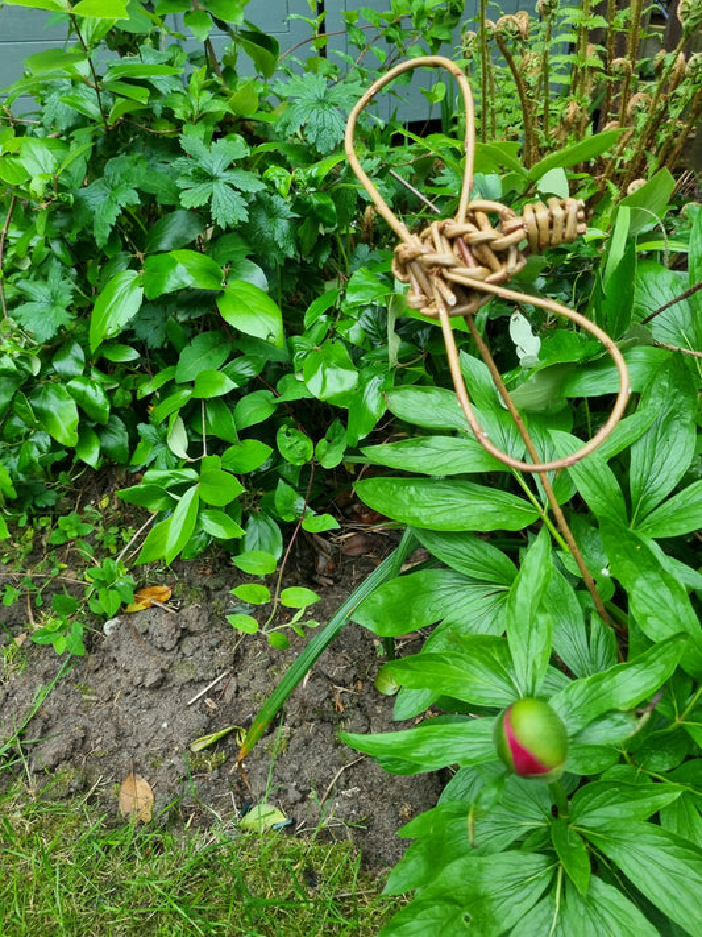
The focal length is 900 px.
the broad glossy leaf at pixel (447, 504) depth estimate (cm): 67.9
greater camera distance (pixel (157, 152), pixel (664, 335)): pixel (157, 152)
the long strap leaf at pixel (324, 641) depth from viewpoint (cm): 76.2
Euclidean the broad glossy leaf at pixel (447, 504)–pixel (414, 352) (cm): 21.0
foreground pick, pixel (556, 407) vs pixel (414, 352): pixel (556, 407)
